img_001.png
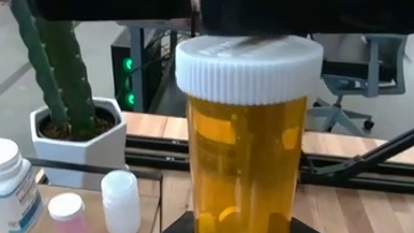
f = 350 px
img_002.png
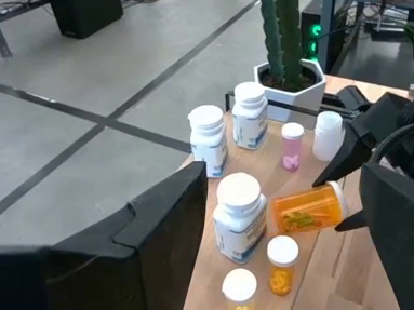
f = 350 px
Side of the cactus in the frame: right.
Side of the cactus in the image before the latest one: left.
